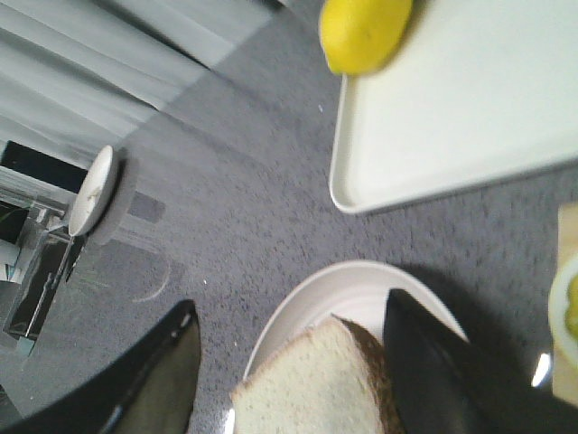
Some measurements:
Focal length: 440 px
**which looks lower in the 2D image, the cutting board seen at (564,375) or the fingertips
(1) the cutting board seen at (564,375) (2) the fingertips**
(1) the cutting board seen at (564,375)

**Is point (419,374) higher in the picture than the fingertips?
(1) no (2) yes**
(1) no

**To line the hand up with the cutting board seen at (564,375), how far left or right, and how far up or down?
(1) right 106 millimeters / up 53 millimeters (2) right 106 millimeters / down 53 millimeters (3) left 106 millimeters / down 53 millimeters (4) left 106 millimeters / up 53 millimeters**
(2) right 106 millimeters / down 53 millimeters

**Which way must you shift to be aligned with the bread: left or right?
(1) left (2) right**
(2) right

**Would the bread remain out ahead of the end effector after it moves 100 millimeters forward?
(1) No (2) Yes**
(1) No

